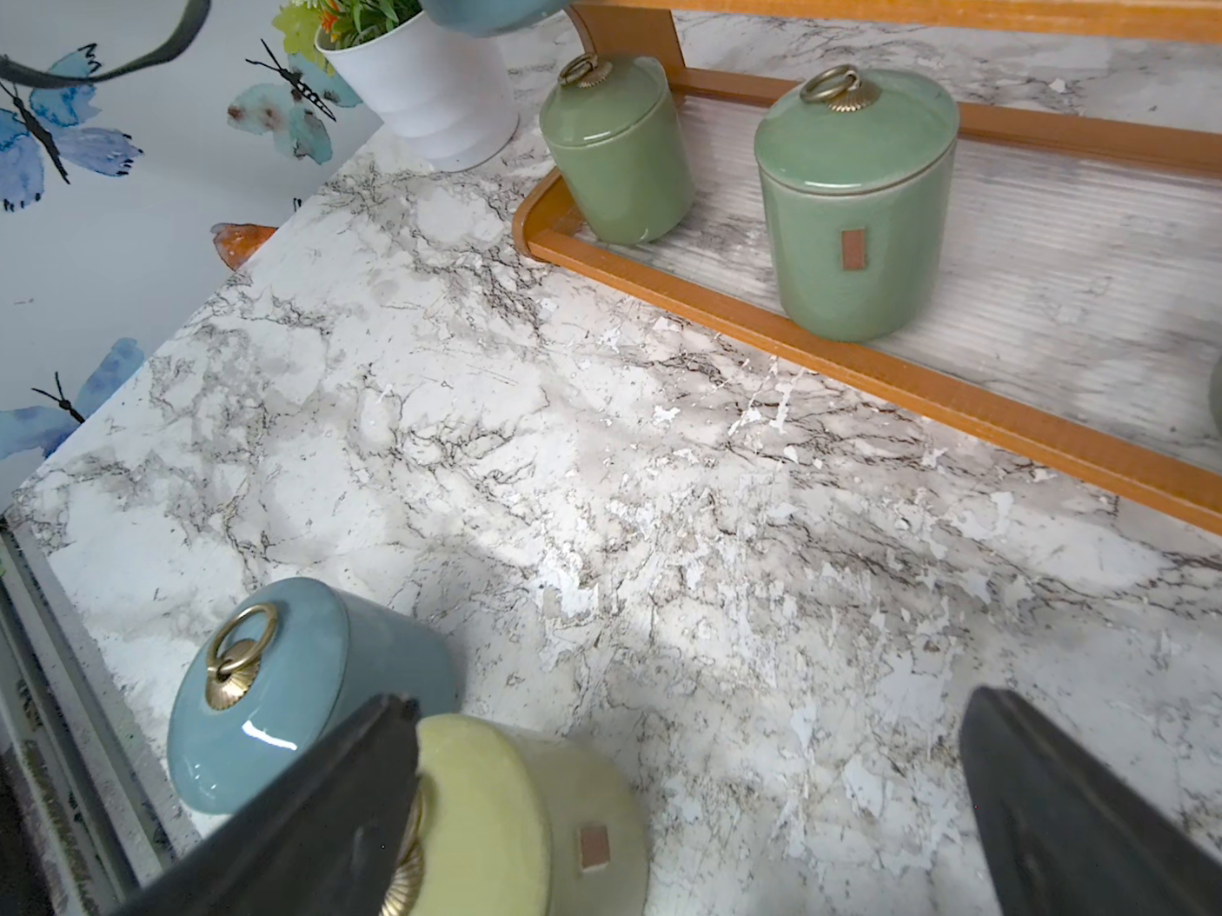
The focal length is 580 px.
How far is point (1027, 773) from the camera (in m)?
0.076
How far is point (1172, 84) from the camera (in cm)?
33.1
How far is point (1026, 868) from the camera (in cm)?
7.9
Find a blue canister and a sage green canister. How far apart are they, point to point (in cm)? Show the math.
Blue canister: at (315, 648), depth ≈ 21.1 cm
Sage green canister: at (853, 145), depth ≈ 22.0 cm
Gap across the image ≈ 26.2 cm
Depth gap = 22.0 - 21.1 = 0.9 cm
Total distance = sqrt(gap across the image^2 + depth gap^2) = sqrt(26.2^2 + 0.9^2) = 26.2 cm
